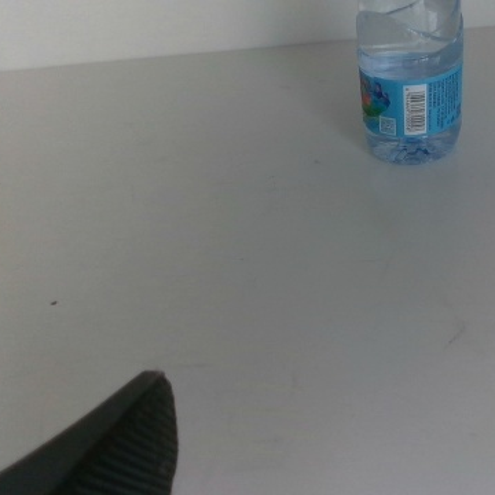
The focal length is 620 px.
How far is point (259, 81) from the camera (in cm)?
55.2
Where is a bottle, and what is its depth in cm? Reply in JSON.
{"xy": [409, 29], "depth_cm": 36.0}
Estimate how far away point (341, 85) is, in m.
0.526
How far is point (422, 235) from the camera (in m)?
0.357
